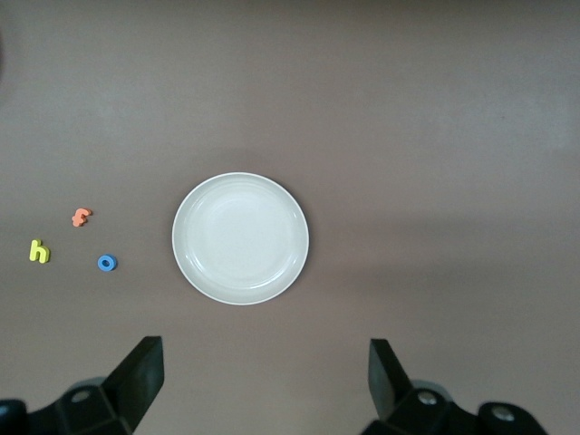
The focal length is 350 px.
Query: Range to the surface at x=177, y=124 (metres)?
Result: 0.503
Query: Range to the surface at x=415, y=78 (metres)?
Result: 0.496
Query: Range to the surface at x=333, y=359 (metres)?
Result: 0.569
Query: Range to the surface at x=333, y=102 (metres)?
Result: 0.500
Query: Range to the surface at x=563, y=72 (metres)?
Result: 0.496
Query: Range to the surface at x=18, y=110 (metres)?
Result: 0.499
